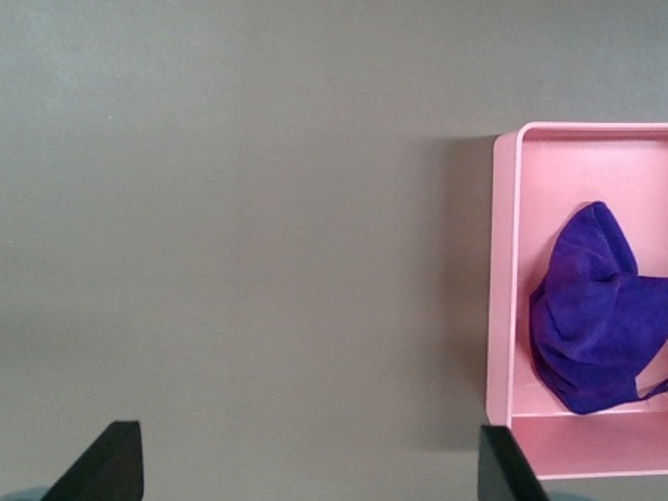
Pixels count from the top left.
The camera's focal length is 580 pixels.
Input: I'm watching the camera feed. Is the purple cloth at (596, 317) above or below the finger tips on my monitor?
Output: above
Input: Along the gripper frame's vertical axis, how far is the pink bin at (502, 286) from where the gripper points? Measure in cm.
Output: down 3.7
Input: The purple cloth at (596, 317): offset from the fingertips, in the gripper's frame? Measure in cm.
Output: right 24.4, down 6.8 and forward 37.2
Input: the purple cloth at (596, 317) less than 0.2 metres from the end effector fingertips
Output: no
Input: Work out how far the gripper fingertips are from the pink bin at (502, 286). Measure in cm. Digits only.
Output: 40.0
